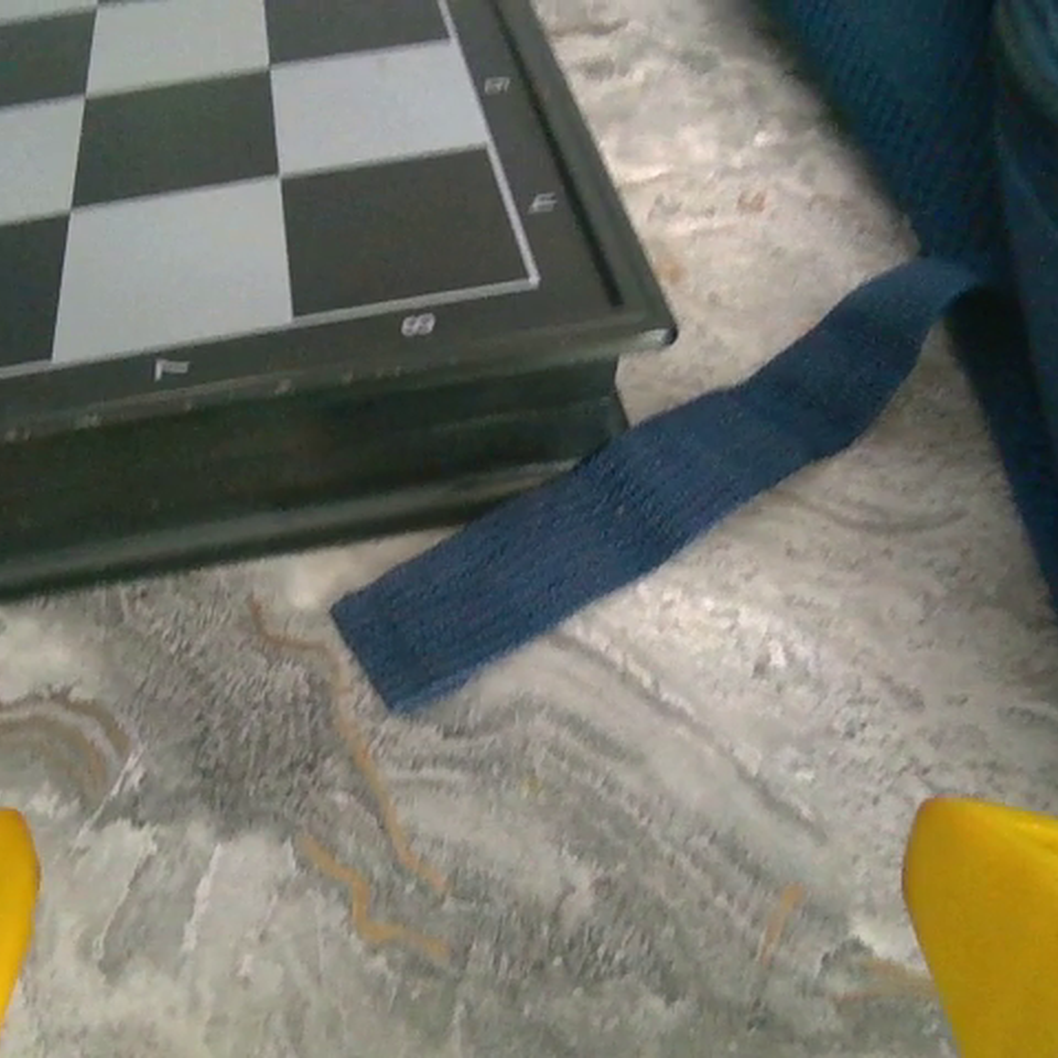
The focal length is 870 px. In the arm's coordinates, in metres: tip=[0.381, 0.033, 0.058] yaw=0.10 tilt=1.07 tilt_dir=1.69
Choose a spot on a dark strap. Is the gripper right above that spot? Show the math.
Dark strap: pixel (585, 534)
Spot straight below the gripper: (475, 933)
Gap right in the image ≈ 0.021 m
Gap up in the image ≈ 0.064 m
Image right, in the arm's axes = (cos(yaw), sin(yaw)) = (cos(0.10), sin(0.10)) = (0.995, 0.100)
Image up, in the arm's axes = (-sin(yaw), cos(yaw)) = (-0.100, 0.995)
Move = gap right × image right + gap up × image up = 0.021 × (0.995, 0.100) + 0.064 × (-0.100, 0.995) = (0.014, 0.066) m
New position = tip + move = (0.381, 0.033) + (0.014, 0.066) = (0.395, 0.099) m
Distance to move = √(0.014² + 0.066²) = 0.067 m
Lined up (within 0.02 m)? 0.067 ≥ 0.02, so no
